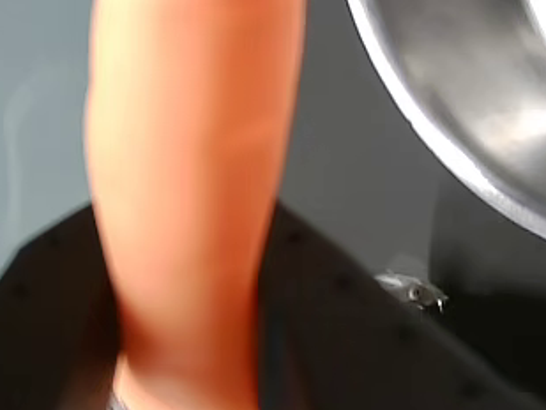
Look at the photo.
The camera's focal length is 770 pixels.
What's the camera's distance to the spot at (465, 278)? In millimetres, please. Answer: around 442 millimetres
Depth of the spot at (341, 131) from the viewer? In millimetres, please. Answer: around 486 millimetres
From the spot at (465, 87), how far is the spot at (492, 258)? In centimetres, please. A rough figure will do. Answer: around 14 centimetres
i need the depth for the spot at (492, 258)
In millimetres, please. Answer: around 420 millimetres
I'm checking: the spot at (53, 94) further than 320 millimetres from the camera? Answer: yes
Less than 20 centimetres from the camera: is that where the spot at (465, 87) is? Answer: no
